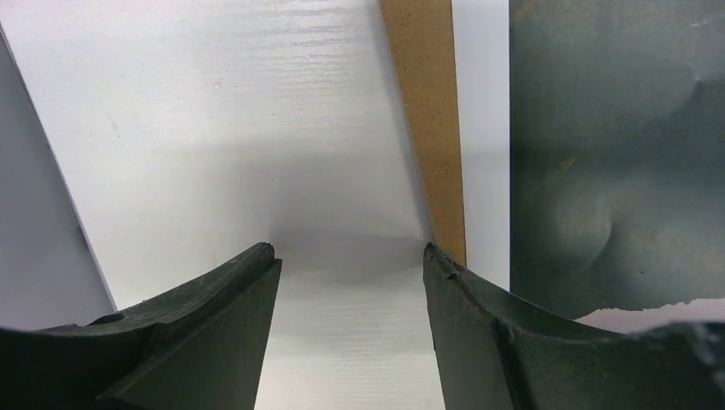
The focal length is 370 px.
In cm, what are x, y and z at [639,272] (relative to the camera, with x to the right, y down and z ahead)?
(10.6, 2.4, 13.9)

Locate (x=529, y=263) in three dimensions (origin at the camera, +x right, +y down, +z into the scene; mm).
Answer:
(67, 21, 146)

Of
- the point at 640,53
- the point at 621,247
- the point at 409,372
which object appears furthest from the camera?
the point at 409,372

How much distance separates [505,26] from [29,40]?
6.38 inches

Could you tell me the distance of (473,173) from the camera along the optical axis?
0.134 meters

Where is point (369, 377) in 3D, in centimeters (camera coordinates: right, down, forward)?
(0.5, 8.1, 17.9)

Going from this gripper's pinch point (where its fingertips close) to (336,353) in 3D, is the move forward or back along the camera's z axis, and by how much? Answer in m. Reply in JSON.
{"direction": "forward", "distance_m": 0.026}

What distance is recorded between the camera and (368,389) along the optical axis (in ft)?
0.600

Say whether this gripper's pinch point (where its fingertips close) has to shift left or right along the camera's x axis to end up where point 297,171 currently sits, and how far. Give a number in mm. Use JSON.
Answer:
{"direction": "left", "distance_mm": 19}

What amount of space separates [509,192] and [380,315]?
76 millimetres

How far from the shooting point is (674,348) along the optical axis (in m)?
0.032

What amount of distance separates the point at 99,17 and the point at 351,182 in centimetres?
10.3

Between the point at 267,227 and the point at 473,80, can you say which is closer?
the point at 473,80

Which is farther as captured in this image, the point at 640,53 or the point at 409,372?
the point at 409,372

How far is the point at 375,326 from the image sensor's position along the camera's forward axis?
167 millimetres

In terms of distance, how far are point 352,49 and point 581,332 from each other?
10.3cm

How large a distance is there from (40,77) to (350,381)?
0.592 ft

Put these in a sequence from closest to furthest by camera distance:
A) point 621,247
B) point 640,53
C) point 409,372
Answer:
1. point 640,53
2. point 621,247
3. point 409,372

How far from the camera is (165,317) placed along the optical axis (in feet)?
0.243

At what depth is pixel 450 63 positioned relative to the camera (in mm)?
120

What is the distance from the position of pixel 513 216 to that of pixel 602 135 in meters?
0.040

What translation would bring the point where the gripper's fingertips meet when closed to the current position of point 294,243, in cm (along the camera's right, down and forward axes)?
(-2.2, -0.3, 0.4)

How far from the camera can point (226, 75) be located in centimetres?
12.8

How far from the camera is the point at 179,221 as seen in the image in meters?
0.153

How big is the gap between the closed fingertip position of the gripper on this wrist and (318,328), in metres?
0.045

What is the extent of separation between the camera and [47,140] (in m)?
0.143

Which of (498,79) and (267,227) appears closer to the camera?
(498,79)
